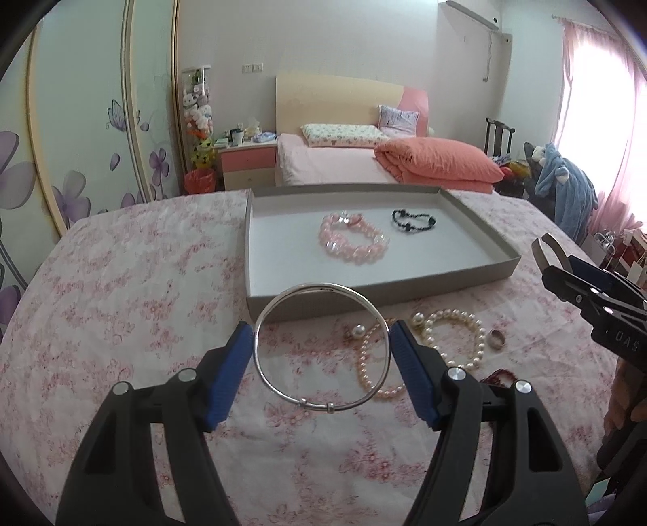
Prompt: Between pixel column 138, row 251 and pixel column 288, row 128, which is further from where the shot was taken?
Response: Pixel column 288, row 128.

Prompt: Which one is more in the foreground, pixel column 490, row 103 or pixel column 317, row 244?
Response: Pixel column 317, row 244.

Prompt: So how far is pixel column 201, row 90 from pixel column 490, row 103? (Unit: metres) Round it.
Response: 3.1 m.

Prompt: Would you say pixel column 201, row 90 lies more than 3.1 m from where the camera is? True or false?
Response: False.

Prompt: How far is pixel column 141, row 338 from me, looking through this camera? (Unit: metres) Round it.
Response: 0.2 m.

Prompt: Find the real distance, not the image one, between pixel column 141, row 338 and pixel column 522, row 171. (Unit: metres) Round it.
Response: 2.6 m.

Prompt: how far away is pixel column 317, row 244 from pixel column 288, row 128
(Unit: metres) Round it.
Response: 2.0 m.

